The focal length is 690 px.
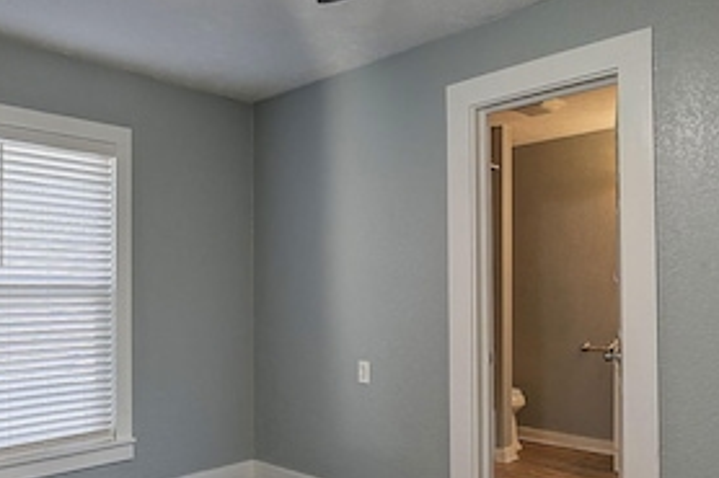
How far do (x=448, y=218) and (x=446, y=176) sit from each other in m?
0.20

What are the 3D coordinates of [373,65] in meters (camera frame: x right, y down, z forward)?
(0.05, -0.88, 3.67)

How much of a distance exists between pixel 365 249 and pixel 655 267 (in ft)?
4.70

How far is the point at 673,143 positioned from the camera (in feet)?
8.67

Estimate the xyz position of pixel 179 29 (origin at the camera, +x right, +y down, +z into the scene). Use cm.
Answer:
(-82, -93, 311)

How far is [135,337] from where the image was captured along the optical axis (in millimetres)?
3601

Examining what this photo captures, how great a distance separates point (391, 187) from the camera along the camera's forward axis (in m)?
3.53

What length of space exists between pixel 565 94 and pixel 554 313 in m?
3.12

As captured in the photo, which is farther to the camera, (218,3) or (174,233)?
(174,233)

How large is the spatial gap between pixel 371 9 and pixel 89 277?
74.4 inches

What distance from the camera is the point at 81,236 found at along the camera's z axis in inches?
134

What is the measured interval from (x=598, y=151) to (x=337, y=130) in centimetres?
272

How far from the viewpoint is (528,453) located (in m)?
5.29

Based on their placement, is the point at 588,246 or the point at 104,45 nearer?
the point at 104,45

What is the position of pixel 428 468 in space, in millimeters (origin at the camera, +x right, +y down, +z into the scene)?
(314, 1105, 3271)

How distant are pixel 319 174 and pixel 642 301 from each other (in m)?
1.86

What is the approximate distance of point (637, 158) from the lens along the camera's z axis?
2.71 meters

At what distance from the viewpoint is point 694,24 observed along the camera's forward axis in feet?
8.63

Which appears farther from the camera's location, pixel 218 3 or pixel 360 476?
pixel 360 476

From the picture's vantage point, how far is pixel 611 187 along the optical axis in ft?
18.5

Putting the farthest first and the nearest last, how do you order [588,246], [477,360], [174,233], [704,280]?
[588,246] → [174,233] → [477,360] → [704,280]

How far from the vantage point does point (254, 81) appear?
3874 mm

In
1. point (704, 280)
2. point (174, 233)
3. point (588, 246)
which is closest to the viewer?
point (704, 280)
